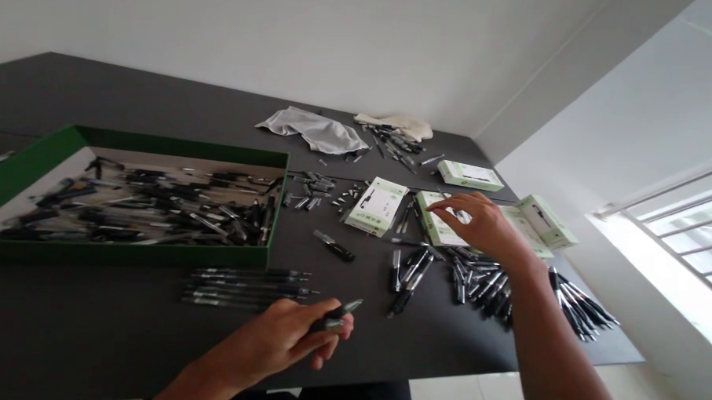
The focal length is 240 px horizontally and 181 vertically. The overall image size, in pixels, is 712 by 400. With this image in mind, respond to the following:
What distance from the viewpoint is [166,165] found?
0.427m

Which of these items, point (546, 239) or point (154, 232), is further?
point (546, 239)

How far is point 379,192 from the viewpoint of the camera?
476 mm

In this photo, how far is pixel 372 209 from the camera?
435 millimetres

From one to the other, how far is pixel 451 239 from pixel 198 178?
0.458m

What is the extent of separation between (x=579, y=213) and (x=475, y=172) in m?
1.391

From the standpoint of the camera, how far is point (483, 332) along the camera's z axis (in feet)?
1.124

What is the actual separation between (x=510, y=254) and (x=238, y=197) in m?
0.412

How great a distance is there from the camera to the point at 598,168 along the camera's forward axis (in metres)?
1.023

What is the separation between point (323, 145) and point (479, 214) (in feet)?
1.309

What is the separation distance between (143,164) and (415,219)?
49.2 cm

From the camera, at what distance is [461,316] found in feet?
1.143

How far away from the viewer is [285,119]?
62.7 centimetres

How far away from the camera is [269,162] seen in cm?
41.1

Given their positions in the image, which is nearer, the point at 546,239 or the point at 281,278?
the point at 281,278

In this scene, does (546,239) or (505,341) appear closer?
(505,341)

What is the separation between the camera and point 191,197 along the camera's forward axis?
38.2 centimetres

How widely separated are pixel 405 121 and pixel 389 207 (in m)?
0.461

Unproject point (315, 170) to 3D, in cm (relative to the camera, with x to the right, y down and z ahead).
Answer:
(-8.4, -8.1, 51.5)

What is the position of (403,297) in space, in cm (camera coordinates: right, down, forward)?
(6.7, 18.0, 34.2)

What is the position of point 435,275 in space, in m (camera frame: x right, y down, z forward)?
(0.127, 0.157, 0.384)
